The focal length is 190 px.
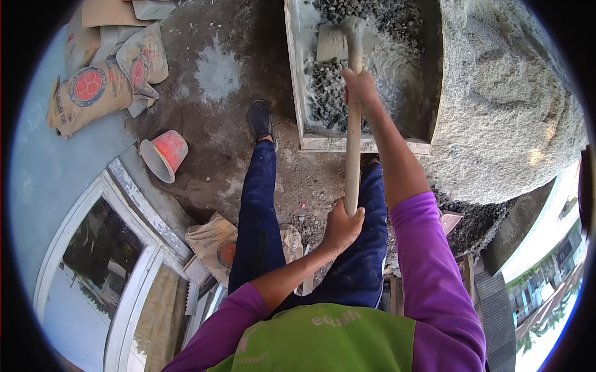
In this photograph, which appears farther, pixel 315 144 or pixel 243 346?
pixel 315 144

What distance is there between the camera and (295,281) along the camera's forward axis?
0.369 meters

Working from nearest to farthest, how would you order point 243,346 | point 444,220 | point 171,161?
1. point 243,346
2. point 171,161
3. point 444,220

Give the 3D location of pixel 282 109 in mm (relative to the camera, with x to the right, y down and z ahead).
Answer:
(-92, -377, 800)

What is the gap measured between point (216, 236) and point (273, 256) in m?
0.916

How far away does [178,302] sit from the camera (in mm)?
1068

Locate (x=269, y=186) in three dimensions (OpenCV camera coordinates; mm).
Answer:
(-126, -27, 702)

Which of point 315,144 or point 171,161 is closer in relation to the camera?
point 315,144

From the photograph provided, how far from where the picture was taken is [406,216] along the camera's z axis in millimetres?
302

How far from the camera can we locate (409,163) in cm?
31.1

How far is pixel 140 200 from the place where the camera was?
87.9cm

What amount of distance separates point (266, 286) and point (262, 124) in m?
0.666

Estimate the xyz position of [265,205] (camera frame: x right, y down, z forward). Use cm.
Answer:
(-12.4, 4.1, 62.3)

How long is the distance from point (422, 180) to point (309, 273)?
0.967 ft

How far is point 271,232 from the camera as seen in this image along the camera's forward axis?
55.6 centimetres

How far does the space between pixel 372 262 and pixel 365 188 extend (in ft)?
1.228

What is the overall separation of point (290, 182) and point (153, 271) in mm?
1103

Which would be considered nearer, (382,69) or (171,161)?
(382,69)

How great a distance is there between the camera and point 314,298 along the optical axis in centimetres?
48.6

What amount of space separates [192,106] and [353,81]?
84.6 cm

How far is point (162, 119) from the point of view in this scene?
0.813m

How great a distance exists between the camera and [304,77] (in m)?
0.589

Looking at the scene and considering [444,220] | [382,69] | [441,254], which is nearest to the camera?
[441,254]
